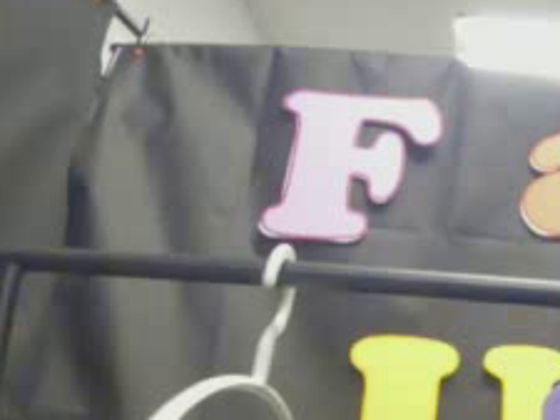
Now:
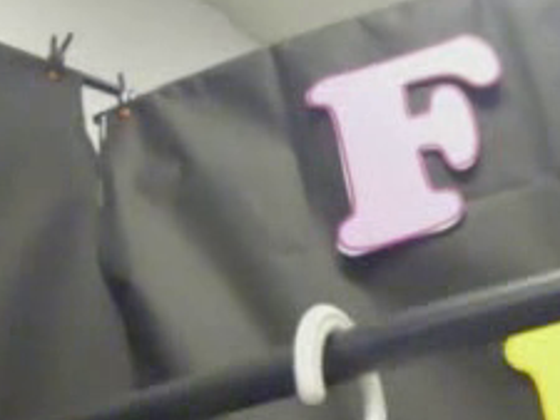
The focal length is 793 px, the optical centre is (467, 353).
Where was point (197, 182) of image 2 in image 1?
[172, 131]
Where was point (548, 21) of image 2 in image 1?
[494, 112]
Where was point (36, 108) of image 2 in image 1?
[74, 21]
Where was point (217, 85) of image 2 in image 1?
[219, 61]
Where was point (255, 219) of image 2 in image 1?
[204, 177]
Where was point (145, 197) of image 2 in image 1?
[126, 126]
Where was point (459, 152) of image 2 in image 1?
[380, 188]
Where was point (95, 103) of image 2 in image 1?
[117, 34]
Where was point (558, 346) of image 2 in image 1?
[394, 359]
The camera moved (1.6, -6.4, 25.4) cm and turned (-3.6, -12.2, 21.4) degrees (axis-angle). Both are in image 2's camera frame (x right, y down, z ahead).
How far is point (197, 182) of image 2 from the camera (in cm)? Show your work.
Match in image 1: (172, 131)
Lens distortion: too large to triangulate
Estimated depth ≈ 108.5 cm
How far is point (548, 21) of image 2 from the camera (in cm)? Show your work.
Match in image 1: (494, 112)
Lens distortion: too large to triangulate
Estimated depth ≈ 104.0 cm
